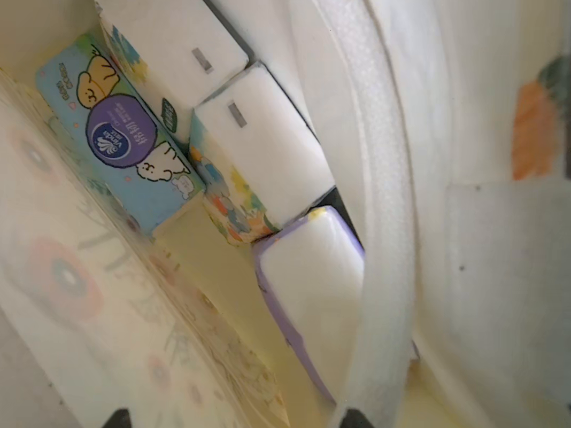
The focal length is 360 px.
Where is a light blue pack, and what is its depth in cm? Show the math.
Location: (112, 127)
Edge pixels: (56, 56), (173, 216)
Size in the image = sqrt((173 - 56)**2 + (216 - 56)**2) = 198 px
Actual size ~ 13.3 cm
Distance = focal length * actual size / size in the image = 360 * 13.3 / 198 = 24.2 cm
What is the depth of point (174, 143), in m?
0.256
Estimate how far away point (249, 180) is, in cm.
20.0
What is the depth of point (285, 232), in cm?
20.1
